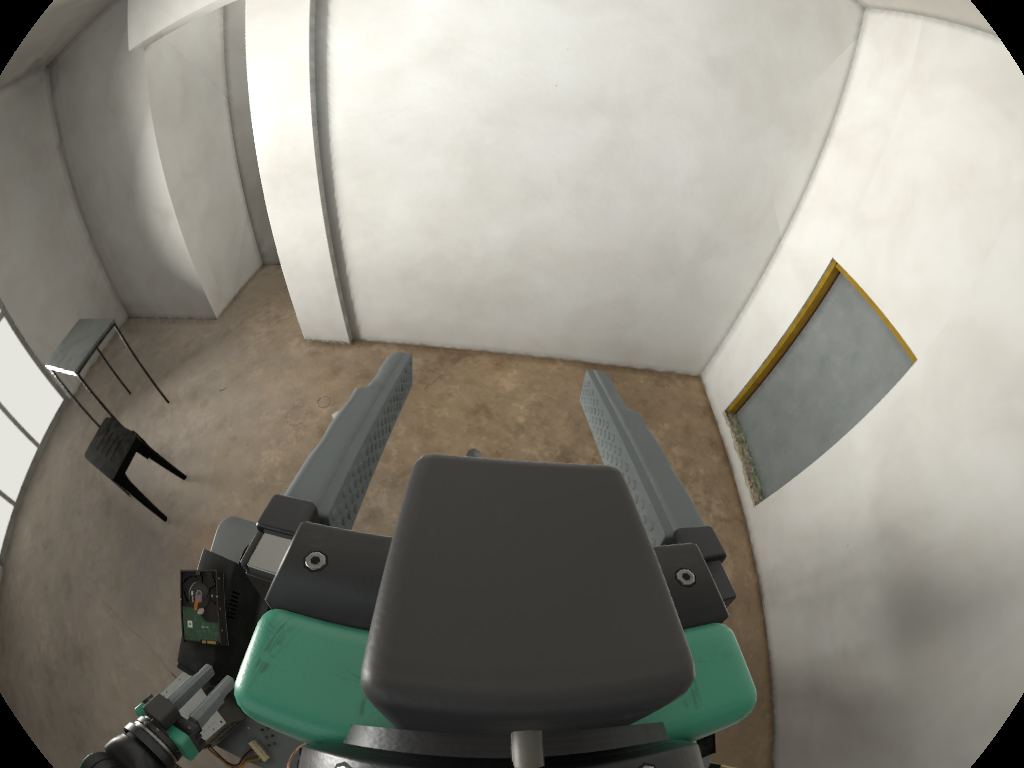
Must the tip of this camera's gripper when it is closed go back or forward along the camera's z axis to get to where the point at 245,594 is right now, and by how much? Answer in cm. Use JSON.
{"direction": "forward", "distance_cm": 33.9}

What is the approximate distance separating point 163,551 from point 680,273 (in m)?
3.050

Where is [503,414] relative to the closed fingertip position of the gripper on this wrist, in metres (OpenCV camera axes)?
(-0.038, 0.164, 1.726)

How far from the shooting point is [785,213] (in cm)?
133.2

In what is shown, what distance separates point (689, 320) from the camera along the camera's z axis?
1.929m

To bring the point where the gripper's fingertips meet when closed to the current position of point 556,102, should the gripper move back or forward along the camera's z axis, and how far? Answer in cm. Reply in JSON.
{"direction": "forward", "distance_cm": 94.3}

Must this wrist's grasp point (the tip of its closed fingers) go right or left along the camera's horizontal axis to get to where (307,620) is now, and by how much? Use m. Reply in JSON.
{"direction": "left", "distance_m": 0.025}

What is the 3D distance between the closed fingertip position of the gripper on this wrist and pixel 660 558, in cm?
12.0

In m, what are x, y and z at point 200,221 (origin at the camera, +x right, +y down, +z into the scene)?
(-2.179, -1.137, 1.668)

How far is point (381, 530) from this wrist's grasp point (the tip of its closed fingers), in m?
1.500

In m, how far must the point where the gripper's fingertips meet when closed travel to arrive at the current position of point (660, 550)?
0.118

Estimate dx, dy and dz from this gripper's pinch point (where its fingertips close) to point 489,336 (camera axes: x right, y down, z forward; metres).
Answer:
(-0.125, -0.274, 1.919)

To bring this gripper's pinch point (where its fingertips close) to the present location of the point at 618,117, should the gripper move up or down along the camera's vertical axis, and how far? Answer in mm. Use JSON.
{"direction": "up", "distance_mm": 1075}

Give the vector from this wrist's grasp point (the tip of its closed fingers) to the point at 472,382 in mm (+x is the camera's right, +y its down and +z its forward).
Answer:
(-215, -5, 1843)

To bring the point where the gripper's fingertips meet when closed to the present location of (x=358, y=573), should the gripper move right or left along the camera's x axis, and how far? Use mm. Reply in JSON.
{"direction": "left", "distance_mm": 19}

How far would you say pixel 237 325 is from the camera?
2.088 m

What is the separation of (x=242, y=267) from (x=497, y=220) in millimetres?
2319

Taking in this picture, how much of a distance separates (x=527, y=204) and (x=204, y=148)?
7.654 ft

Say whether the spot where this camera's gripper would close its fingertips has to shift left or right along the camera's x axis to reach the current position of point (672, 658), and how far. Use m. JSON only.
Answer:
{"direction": "right", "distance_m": 0.021}

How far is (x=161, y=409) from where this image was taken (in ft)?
5.050
